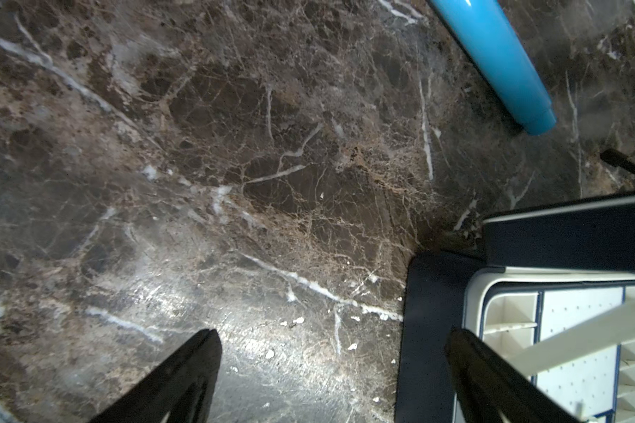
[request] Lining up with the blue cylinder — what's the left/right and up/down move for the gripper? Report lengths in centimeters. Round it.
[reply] Lining the jaws up with the blue cylinder requires a translation of 15 centimetres to the right and 10 centimetres up.
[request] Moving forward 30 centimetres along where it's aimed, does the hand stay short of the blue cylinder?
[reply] no
